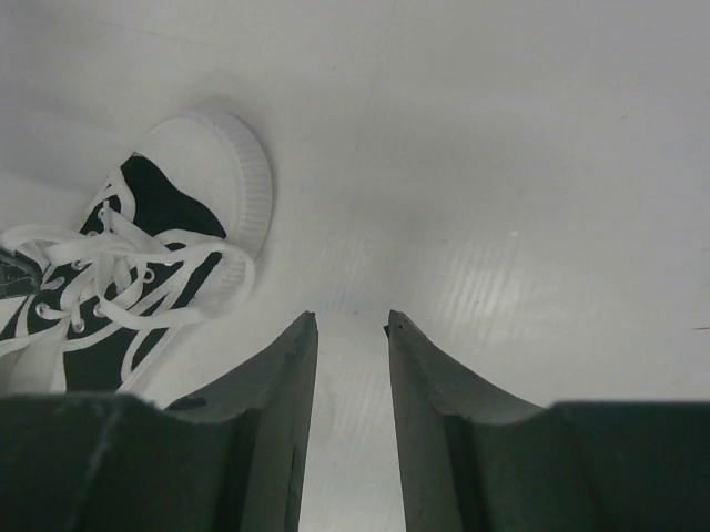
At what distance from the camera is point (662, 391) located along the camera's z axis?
0.259 m

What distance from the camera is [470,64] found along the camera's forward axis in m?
0.256

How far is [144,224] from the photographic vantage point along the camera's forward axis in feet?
0.802

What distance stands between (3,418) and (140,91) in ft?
1.007

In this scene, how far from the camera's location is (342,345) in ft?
0.928

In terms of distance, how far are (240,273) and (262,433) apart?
8.74 inches

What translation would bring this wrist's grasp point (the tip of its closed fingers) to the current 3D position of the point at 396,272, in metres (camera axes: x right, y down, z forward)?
(0.027, -0.017, 0.124)

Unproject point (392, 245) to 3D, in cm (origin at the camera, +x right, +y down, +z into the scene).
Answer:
(2.3, -1.7, 27.3)

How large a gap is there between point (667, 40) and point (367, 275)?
216mm

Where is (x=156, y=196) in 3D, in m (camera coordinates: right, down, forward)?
(-0.114, -0.043, 0.247)

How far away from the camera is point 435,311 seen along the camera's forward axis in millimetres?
273

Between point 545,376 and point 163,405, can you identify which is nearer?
point 545,376

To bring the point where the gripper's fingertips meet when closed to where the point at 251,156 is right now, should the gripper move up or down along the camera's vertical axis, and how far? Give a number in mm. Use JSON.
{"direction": "up", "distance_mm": 85}

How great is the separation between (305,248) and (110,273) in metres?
0.112

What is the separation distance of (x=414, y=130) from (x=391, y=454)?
0.686 feet

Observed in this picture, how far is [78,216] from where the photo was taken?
11.80 inches

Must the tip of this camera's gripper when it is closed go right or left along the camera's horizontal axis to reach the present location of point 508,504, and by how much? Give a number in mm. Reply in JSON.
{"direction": "right", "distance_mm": 16}

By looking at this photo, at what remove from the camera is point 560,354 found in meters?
0.265

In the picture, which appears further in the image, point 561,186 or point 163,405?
point 163,405

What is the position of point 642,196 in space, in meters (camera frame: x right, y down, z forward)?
(0.167, -0.044, 0.250)

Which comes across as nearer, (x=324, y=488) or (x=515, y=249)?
(x=515, y=249)

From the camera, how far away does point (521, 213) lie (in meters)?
0.260

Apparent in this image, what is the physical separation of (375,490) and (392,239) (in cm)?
16.8

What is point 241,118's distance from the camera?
0.278 metres

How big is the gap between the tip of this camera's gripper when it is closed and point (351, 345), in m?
0.136
